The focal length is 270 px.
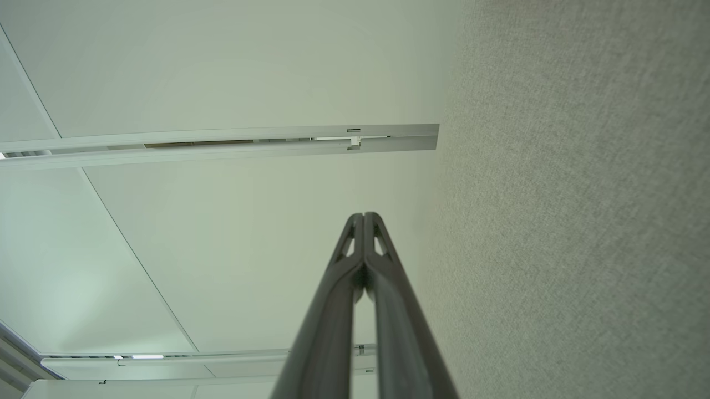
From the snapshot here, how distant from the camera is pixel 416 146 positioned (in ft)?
2.466

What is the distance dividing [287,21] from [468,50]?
0.453 m

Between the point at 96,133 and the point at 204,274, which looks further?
the point at 204,274

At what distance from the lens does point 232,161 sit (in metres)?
0.764

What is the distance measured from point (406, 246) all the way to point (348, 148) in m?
0.421

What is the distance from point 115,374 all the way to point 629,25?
89.71 inches

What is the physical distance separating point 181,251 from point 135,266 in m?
0.223

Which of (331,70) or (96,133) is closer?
(331,70)

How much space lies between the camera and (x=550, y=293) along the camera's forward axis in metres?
0.176

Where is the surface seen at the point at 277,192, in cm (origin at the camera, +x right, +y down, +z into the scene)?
(-23.4, -2.1, 82.1)

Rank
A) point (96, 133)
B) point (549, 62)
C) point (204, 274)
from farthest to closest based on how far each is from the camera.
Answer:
point (204, 274) → point (96, 133) → point (549, 62)

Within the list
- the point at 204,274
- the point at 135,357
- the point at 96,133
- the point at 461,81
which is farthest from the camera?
the point at 135,357

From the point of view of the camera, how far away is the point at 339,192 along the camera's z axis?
827 millimetres

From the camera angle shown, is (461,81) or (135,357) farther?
(135,357)

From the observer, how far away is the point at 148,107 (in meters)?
0.667

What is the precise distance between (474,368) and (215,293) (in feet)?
3.467

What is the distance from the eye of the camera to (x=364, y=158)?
0.769m

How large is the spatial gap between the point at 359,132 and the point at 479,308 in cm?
54.4

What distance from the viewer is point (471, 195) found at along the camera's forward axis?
0.280 meters

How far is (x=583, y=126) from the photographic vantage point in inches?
5.80

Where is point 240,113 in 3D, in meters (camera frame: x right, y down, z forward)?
(-0.289, -0.214, 0.684)

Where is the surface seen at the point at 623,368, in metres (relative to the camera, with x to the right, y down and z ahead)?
(0.134, 0.085, 0.129)

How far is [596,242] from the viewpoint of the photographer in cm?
14.2
